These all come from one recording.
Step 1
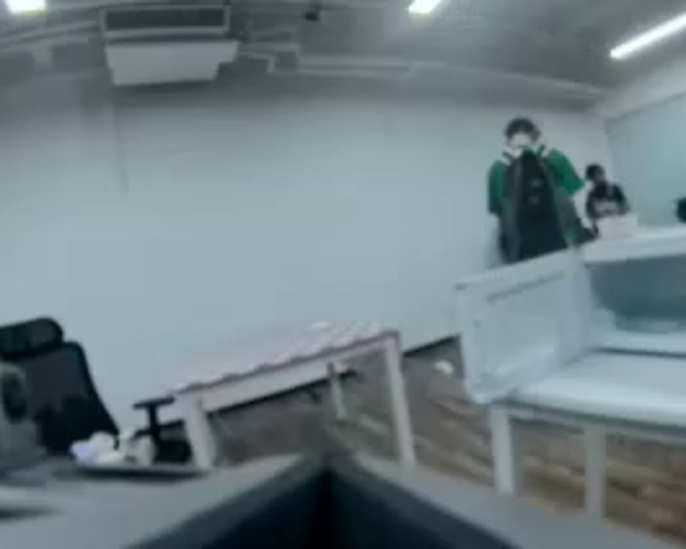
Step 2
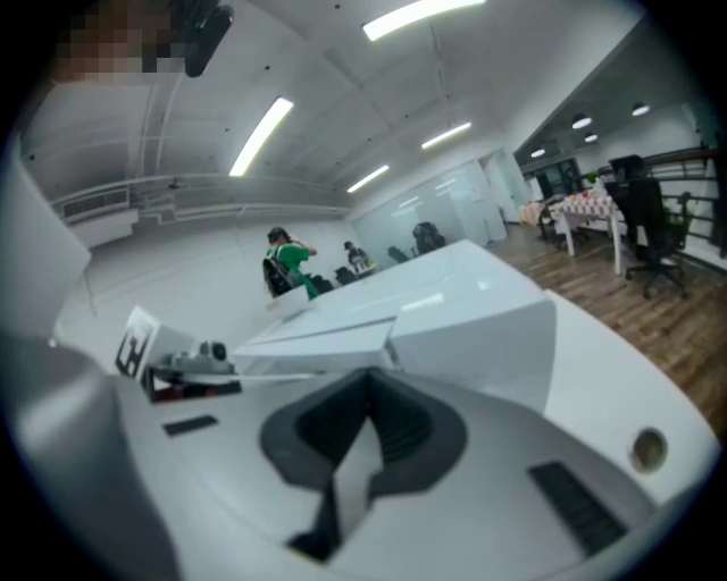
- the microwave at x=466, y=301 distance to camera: 0.10 metres
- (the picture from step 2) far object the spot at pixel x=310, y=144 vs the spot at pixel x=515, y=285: The spot at pixel x=310, y=144
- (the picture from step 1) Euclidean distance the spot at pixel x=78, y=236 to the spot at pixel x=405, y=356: 3.07 metres
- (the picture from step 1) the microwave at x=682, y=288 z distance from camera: 0.81 metres
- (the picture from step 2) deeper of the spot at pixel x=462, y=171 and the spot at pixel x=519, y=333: The spot at pixel x=462, y=171
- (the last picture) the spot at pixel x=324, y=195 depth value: 4.80 metres
